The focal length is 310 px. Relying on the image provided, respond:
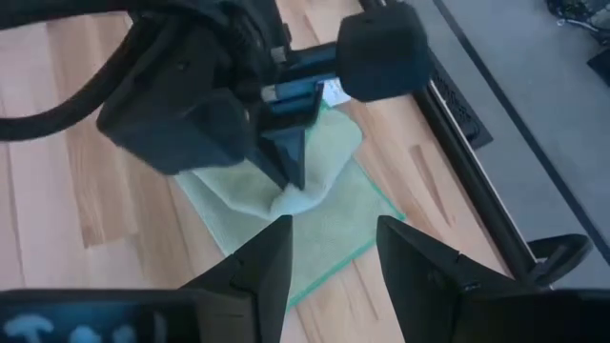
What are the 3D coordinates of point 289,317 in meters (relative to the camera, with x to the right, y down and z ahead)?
(-0.016, 0.131, 0.281)

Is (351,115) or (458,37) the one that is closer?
(351,115)

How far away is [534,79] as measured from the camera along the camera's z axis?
182.8cm

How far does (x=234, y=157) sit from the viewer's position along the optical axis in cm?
13.3

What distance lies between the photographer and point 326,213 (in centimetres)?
32.7

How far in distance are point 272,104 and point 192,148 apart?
5.9cm

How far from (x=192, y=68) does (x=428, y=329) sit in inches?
4.48

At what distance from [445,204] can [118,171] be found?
355 millimetres

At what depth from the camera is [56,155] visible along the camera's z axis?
28.7cm

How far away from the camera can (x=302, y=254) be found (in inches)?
12.02

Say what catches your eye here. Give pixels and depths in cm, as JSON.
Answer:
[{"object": "pale green towel", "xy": [334, 214], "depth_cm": 32.9}]

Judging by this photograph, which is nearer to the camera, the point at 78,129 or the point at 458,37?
the point at 78,129

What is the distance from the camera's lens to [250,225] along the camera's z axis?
0.304m

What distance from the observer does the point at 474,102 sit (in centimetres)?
163.6

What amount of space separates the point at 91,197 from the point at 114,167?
1.35 inches

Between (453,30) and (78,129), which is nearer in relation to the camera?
(78,129)

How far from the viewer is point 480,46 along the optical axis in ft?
6.022

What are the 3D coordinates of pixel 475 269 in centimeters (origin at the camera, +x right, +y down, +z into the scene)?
(3.6, 2.1, 6.6)
